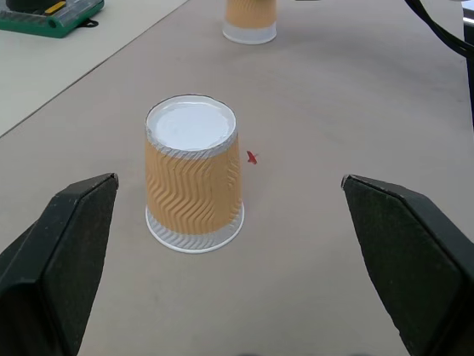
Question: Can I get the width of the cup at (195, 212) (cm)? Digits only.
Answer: 5.6

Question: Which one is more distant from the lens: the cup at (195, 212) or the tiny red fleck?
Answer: tiny red fleck

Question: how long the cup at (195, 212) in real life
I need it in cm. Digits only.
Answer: 10.1

